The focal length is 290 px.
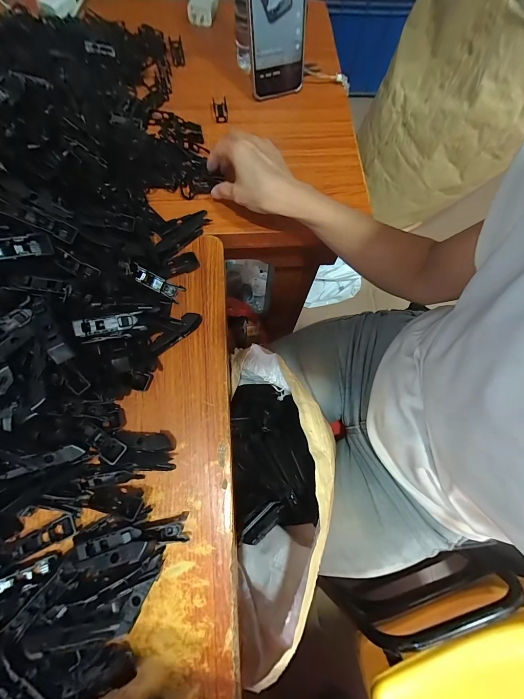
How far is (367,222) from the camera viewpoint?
322 millimetres

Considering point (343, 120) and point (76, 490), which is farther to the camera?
point (343, 120)

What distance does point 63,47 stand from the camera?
0.397 metres

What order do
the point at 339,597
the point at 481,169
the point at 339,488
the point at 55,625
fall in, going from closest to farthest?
1. the point at 55,625
2. the point at 339,488
3. the point at 339,597
4. the point at 481,169

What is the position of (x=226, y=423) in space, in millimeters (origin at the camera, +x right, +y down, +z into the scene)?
(-37, 78, 304)

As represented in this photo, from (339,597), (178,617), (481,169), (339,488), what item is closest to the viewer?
(178,617)

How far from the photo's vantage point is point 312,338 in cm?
45.9

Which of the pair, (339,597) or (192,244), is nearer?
(192,244)

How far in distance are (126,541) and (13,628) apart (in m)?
0.102

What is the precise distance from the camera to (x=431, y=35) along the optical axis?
64.8 centimetres

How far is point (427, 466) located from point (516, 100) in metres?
0.703

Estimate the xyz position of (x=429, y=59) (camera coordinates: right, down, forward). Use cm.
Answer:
(37.9, -65.6, 65.5)

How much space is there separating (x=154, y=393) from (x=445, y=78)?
85.9cm

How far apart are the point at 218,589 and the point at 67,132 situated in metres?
0.497

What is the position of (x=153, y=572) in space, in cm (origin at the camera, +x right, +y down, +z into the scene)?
(-9.2, 19.0, 24.6)

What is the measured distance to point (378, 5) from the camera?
3.784 feet

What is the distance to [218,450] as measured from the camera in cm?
29.6

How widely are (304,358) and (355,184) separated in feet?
0.825

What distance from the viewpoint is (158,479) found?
0.285 metres

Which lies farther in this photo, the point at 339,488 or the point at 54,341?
the point at 339,488

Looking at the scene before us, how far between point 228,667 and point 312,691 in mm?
634

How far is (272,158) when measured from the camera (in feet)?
1.024

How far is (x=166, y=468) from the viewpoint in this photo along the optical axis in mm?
285
